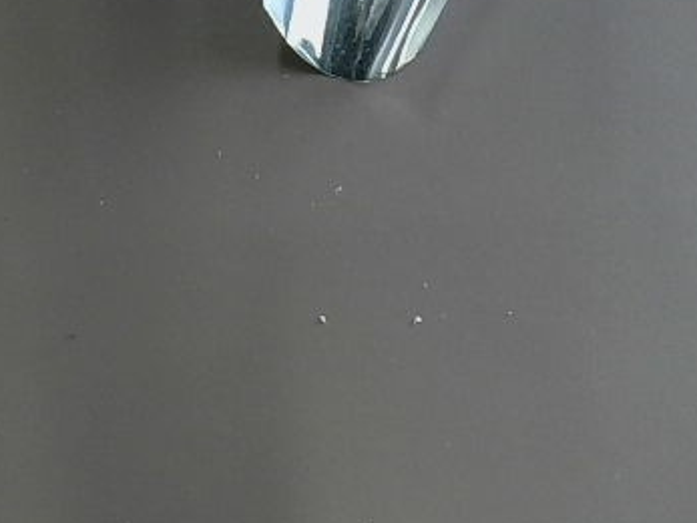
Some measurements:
Report the depth value at the spot at <683, 180>. Answer in millimetres. Leave out the unit.
Answer:
382
From the spot at <507, 292>, how far is the spot at <683, 180>, in millimetres? Leave out the unit.
Answer:
87
How far off is the spot at <465, 165> from whoever took this picture, in millimetres? Leave out the unit.
Answer:
392
how far is the spot at <75, 25> from the spot at <256, 393> in real life
Answer in millimetres. Leave out the unit.
Answer:
178
distance camera the spot at <75, 25>
Answer in millimetres. Leave out the unit.
Answer:
417
the depth at the spot at <225, 228>, in millimetres? Leave out the unit.
Answer:
400
Tell me how far into the scene the spot at <507, 292> sits, measured from the camera. Answer in millimetres. Leave out the unit.
Answer:
384
